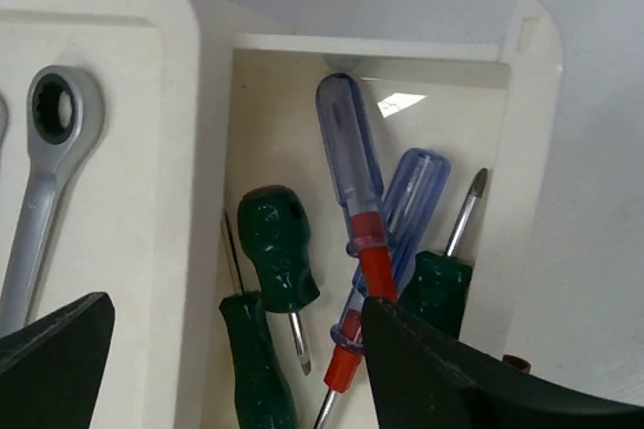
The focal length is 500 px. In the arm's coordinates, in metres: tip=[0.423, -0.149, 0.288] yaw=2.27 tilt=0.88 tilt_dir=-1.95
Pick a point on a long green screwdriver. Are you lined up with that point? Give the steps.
Long green screwdriver: at (433, 297)
Where the gripper would land if lowered straight down: (349, 259)
Gap right in the image ≈ 0.042 m
Gap up in the image ≈ -0.009 m
Image right, in the arm's axes = (cos(yaw), sin(yaw)) = (cos(2.27), sin(2.27)) = (-0.644, 0.765)
Image up, in the arm's axes = (-sin(yaw), cos(yaw)) = (-0.765, -0.644)
Move = gap right × image right + gap up × image up = 0.042 × (-0.644, 0.765) + (-0.009) × (-0.765, -0.644) = (-0.020, 0.038) m
New position = tip + move = (0.423, -0.149) + (-0.020, 0.038) = (0.403, -0.111) m
Length of the move = √((-0.020)² + 0.038²) = 0.043 m
Lined up (within 0.02 m)? 0.043 ≥ 0.02, so no
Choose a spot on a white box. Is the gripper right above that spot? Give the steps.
White box: at (176, 57)
Where the gripper would land if lowered straight down: (349, 259)
Gap right in the image ≈ -0.031 m
Gap up in the image ≈ 0.077 m
Image right, in the arm's axes = (cos(yaw), sin(yaw)) = (cos(2.27), sin(2.27)) = (-0.644, 0.765)
Image up, in the arm's axes = (-sin(yaw), cos(yaw)) = (-0.765, -0.644)
Move = gap right × image right + gap up × image up = -0.031 × (-0.644, 0.765) + 0.077 × (-0.765, -0.644) = (-0.039, -0.073) m
New position = tip + move = (0.423, -0.149) + (-0.039, -0.073) = (0.384, -0.222) m
Length of the move = √((-0.039)² + (-0.073)²) = 0.083 m
Lined up (within 0.02 m)? 0.083 ≥ 0.02, so no
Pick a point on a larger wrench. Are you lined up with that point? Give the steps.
Larger wrench: at (66, 104)
Where the gripper would land if lowered straight down: (349, 259)
Gap right in the image ≈ -0.092 m
Gap up in the image ≈ 0.067 m
Image right, in the arm's axes = (cos(yaw), sin(yaw)) = (cos(2.27), sin(2.27)) = (-0.644, 0.765)
Image up, in the arm's axes = (-sin(yaw), cos(yaw)) = (-0.765, -0.644)
Move = gap right × image right + gap up × image up = -0.092 × (-0.644, 0.765) + 0.067 × (-0.765, -0.644) = (0.008, -0.114) m
New position = tip + move = (0.423, -0.149) + (0.008, -0.114) = (0.431, -0.263) m
Length of the move = √(0.008² + (-0.114)²) = 0.114 m
Lined up (within 0.02 m)? 0.114 ≥ 0.02, so no
